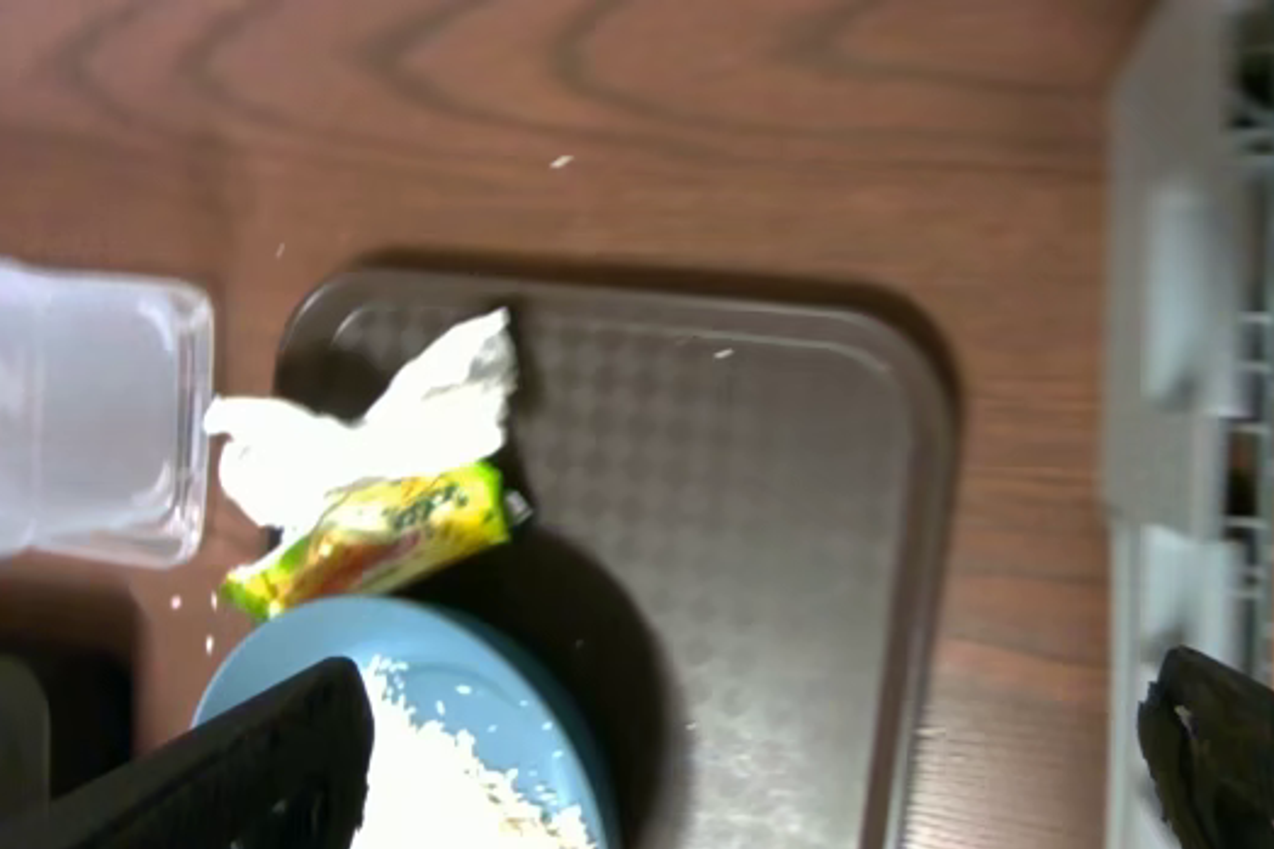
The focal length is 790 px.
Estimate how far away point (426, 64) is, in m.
0.355
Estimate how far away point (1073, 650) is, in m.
0.286
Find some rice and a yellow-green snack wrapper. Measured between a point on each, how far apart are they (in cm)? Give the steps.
Rice: at (451, 825), depth ≈ 35.0 cm
Yellow-green snack wrapper: at (397, 526), depth ≈ 34.1 cm
Gap across the image ≈ 13.6 cm
Depth gap = 35.0 - 34.1 = 0.9 cm
Straight-line distance = √(gap across the image² + depth gap²) = √(13.6² + 0.9²) = 13.6 cm
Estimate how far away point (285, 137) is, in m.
0.376
